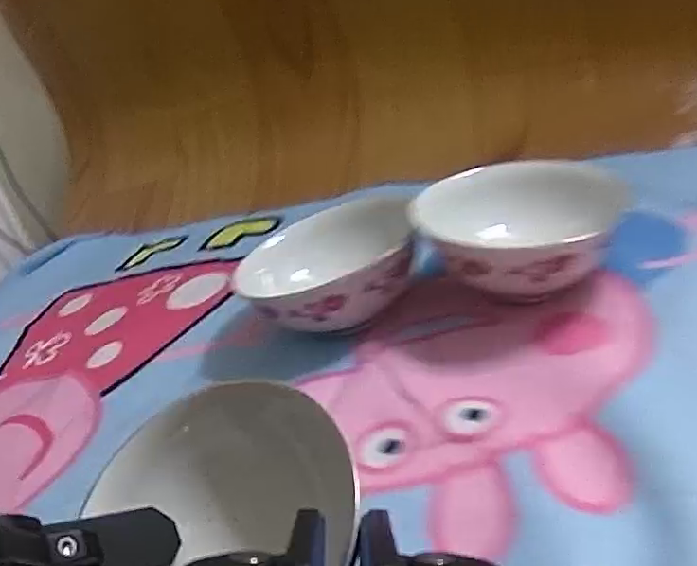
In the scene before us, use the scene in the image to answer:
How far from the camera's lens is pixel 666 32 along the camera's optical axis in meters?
0.41

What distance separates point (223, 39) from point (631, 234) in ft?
1.23

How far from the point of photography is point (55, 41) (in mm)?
609

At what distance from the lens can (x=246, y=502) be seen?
6.91 inches

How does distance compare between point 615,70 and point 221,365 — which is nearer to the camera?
point 221,365

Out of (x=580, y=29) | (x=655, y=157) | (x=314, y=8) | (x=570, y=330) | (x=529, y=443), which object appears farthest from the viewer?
(x=314, y=8)

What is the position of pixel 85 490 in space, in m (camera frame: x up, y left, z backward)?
(-0.092, 0.120, -0.296)

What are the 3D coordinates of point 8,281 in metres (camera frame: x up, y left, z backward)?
(0.008, 0.325, -0.626)

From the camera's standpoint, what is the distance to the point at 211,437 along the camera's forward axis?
0.18m

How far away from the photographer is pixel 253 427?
176mm

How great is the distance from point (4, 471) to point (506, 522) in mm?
270

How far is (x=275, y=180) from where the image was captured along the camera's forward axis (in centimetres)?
55.1

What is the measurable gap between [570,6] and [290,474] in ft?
1.27

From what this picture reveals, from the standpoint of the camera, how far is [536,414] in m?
0.24

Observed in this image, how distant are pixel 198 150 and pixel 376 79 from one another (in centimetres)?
17.4

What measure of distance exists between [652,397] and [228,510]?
0.467 ft

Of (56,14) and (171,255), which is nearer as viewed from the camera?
(171,255)

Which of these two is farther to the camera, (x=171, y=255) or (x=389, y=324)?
(x=171, y=255)

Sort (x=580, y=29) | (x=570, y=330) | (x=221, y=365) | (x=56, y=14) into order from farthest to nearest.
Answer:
(x=56, y=14) > (x=580, y=29) > (x=221, y=365) > (x=570, y=330)

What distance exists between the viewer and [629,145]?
0.43 m

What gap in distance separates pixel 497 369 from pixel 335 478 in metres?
0.13

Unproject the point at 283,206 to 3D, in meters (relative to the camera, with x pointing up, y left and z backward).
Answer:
(0.057, 0.048, -0.524)

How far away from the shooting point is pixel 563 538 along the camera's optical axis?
18.7 cm
